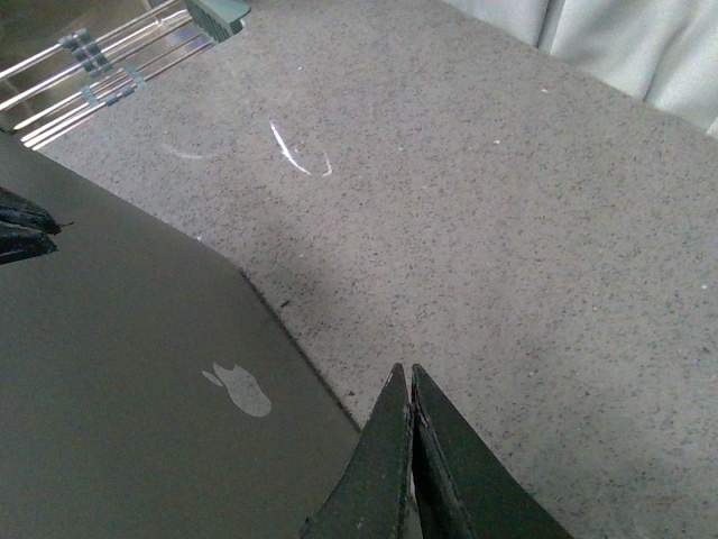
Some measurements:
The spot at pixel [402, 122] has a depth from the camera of 0.43 m.
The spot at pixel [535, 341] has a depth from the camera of 0.30 m.
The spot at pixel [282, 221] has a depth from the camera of 0.38 m.
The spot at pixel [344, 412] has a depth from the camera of 0.29 m.
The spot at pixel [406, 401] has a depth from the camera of 0.08 m.
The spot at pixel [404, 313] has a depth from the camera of 0.32 m.
